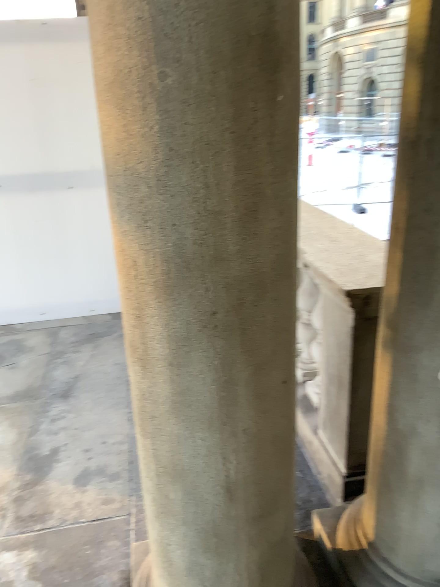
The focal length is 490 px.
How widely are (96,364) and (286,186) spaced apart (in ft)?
8.08

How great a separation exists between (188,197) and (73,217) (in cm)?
298

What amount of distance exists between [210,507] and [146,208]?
700mm

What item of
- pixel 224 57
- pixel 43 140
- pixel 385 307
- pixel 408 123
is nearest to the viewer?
pixel 224 57

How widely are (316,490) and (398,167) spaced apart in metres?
1.35

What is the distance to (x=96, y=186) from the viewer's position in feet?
11.8

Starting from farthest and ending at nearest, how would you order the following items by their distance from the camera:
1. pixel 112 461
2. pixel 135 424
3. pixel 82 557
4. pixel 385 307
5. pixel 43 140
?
pixel 43 140, pixel 112 461, pixel 82 557, pixel 385 307, pixel 135 424

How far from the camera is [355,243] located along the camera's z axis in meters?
1.88

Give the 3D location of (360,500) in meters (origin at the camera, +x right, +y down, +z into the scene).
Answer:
(0.46, 0.69, 1.59)

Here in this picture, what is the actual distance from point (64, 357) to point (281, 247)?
8.48 ft

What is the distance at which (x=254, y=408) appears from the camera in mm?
1056

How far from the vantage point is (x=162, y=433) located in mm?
1085

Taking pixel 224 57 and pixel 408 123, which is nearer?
pixel 224 57

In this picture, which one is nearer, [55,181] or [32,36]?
[32,36]

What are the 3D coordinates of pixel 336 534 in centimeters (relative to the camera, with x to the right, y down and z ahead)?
(40, 83, 163)

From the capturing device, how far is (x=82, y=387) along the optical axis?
2.88 m

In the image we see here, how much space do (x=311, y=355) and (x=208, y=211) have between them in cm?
155

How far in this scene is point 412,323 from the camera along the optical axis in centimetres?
118

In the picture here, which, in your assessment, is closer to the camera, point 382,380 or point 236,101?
point 236,101

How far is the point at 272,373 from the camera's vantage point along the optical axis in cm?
106

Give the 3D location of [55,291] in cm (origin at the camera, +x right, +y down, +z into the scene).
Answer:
(-128, 3, 380)

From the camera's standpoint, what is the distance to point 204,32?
779mm

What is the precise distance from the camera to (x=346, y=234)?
78.7 inches
